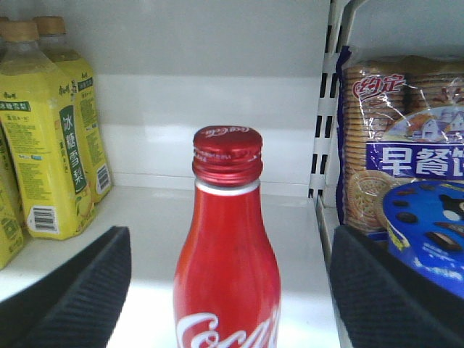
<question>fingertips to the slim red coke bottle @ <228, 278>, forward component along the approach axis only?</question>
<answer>~0.016 metres</answer>
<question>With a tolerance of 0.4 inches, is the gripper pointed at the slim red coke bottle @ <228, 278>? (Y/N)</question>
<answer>N</answer>
